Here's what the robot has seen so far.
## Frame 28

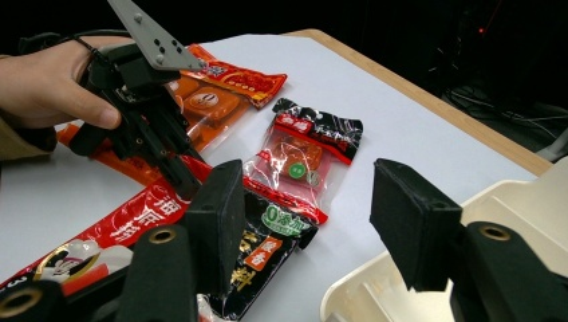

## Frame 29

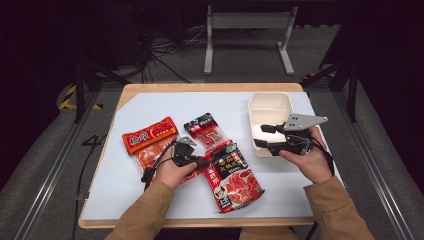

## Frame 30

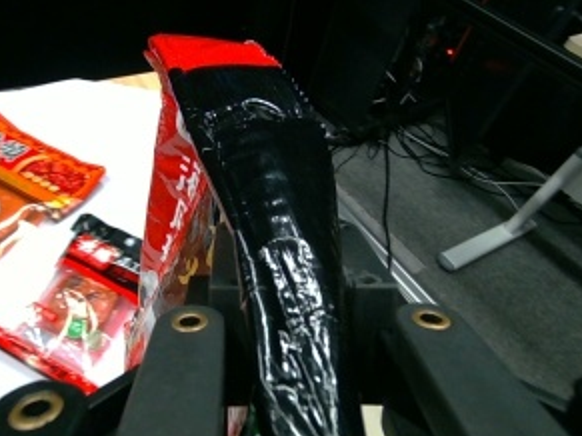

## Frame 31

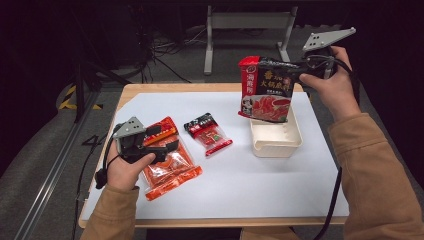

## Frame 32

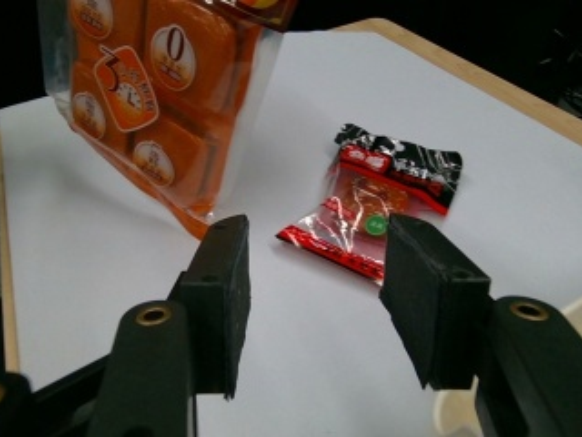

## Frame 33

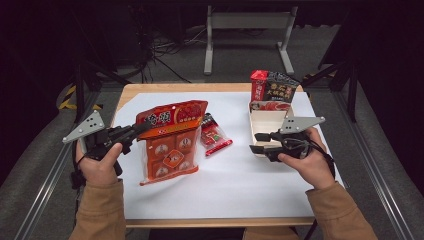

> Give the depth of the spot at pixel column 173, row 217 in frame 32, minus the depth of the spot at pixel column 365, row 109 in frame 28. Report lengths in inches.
-3 inches
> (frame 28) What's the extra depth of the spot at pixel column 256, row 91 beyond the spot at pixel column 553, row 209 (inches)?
about 7 inches
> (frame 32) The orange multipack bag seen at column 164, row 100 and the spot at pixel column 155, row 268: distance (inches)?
about 5 inches
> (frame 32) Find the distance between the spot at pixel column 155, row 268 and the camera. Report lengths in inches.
about 12 inches
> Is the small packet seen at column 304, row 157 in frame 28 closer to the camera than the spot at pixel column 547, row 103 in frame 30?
yes
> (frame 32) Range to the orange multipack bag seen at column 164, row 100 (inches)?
about 10 inches
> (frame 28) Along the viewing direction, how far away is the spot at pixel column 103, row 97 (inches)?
about 9 inches
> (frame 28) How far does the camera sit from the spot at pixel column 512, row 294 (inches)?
about 2 inches
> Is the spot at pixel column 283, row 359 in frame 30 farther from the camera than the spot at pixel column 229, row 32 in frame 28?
no
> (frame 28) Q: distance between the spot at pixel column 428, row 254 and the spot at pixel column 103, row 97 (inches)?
about 10 inches
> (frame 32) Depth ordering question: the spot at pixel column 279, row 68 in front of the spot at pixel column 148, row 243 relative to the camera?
no
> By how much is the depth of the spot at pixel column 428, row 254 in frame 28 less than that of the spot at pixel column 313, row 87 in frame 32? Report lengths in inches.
16 inches
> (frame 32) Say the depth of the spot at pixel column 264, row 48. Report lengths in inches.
about 9 inches
